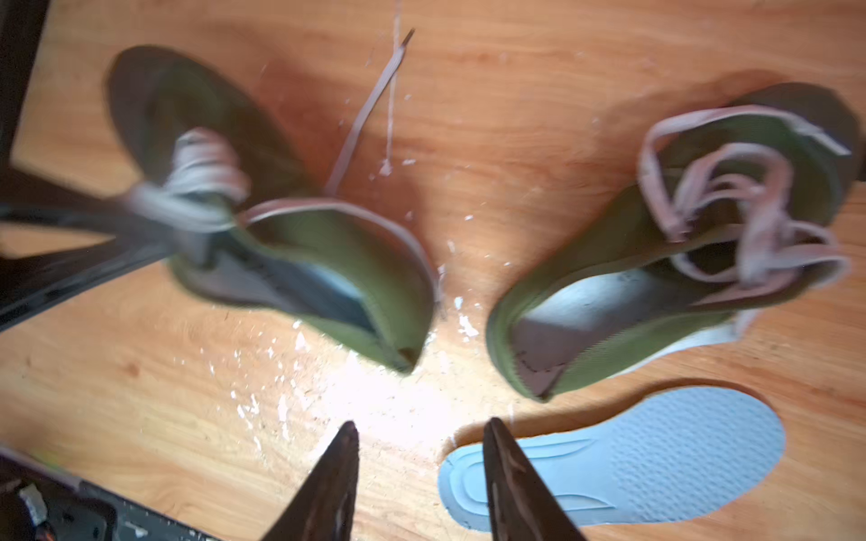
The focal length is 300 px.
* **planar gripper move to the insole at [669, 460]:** 7.1 in right, 5.3 in down
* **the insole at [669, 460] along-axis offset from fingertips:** 3.1 in
